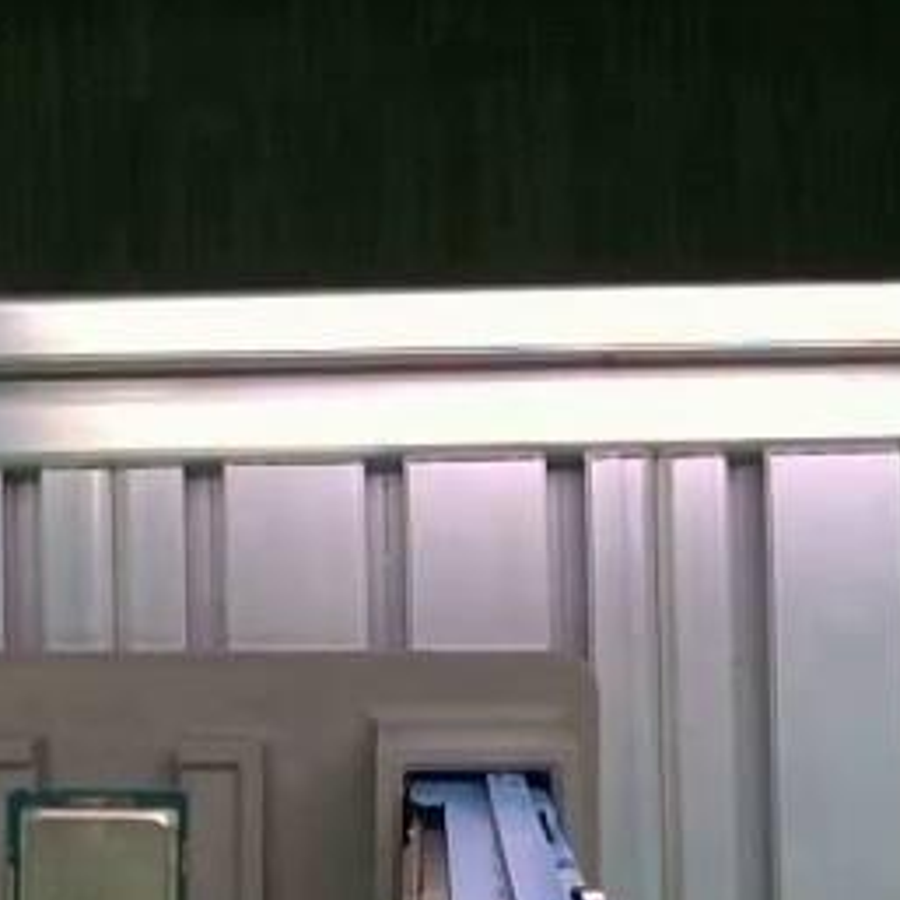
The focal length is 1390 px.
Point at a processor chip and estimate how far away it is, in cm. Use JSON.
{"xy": [96, 859], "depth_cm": 28.1}
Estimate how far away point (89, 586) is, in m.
0.301
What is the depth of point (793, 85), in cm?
111.9
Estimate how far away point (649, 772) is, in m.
0.304
